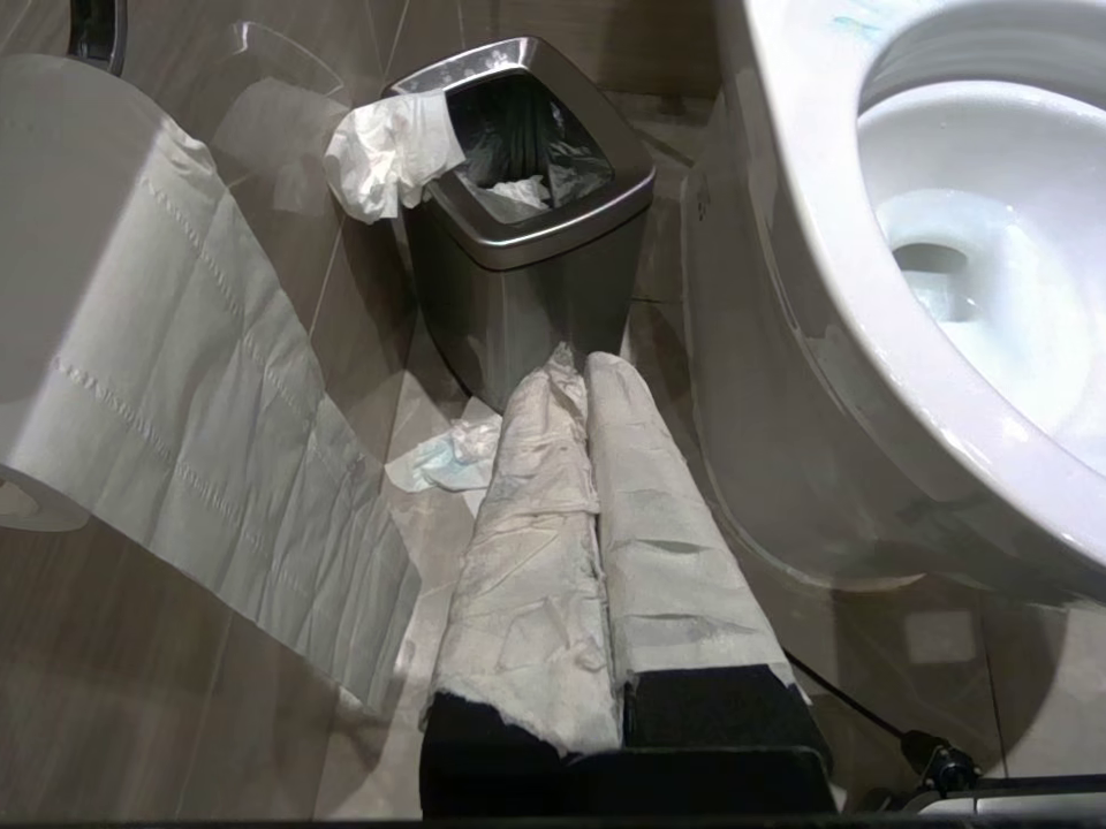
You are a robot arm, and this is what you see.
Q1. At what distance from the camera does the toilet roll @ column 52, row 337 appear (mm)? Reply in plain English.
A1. The estimated depth of the toilet roll @ column 52, row 337 from the camera is 166 mm.

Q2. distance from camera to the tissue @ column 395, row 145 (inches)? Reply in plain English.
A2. The distance between the lens and the tissue @ column 395, row 145 is 24.3 in.

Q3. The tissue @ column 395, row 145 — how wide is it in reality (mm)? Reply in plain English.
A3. The real-world width of the tissue @ column 395, row 145 is close to 108 mm.

